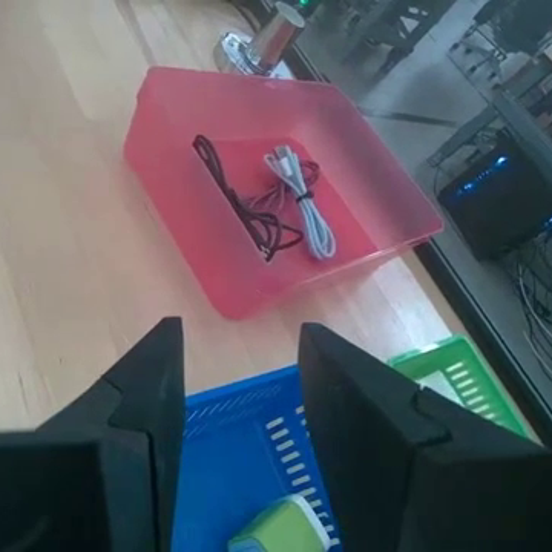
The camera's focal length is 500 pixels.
side offset from the fingertips to the pink bin at column 256, row 114: 3.6 centimetres right
measured fingertip distance to the blue bin at column 249, row 459: 20.6 centimetres
the pink bin at column 256, row 114 forward offset from the jaw tips along the tool axis: 39.7 centimetres
Vertical direction from the gripper's centerline to the pink bin at column 256, row 114 in wrist view: up
